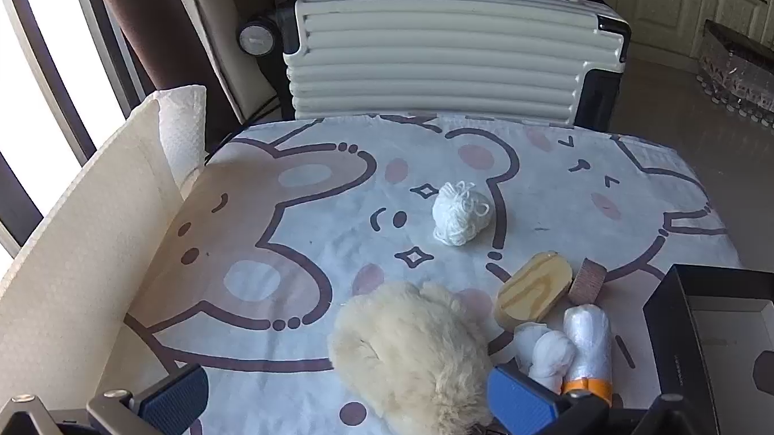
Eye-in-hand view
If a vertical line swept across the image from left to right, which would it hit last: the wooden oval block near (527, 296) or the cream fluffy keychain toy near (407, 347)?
the wooden oval block
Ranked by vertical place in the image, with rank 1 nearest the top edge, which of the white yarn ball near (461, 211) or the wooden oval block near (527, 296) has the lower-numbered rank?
the white yarn ball
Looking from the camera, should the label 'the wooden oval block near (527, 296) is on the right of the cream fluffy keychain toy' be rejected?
no
